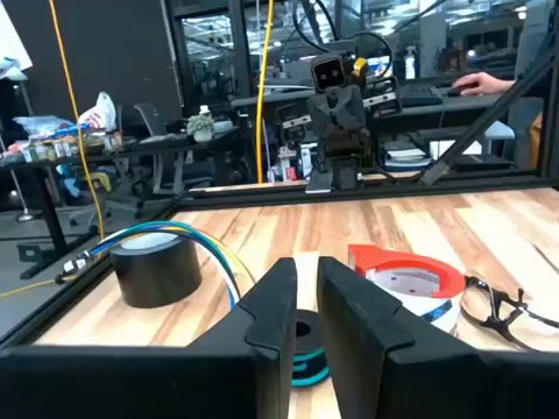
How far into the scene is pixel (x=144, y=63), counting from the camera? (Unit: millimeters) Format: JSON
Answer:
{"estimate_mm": 3388}
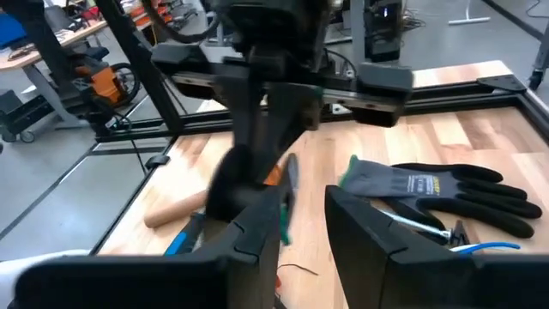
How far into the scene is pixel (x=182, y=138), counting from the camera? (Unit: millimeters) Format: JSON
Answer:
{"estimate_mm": 720}
